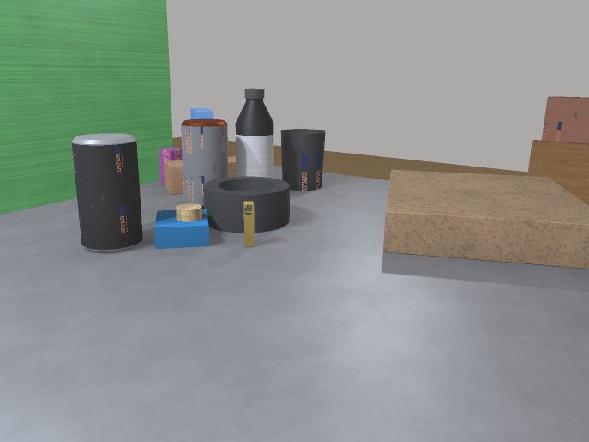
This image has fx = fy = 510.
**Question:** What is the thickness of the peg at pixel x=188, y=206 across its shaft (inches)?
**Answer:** 1

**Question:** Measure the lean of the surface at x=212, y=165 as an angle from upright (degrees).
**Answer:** 0

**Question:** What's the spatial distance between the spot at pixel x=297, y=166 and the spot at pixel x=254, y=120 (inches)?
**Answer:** 5

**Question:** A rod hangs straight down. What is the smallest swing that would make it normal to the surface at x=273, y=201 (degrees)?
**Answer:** 90

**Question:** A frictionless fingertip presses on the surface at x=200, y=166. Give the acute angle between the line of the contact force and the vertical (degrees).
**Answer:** 90

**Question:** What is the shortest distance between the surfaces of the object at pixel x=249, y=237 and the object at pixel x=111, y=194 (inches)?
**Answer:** 5

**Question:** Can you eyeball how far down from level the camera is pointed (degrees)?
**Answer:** 16

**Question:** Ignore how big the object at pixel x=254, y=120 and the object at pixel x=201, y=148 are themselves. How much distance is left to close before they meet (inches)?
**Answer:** 1

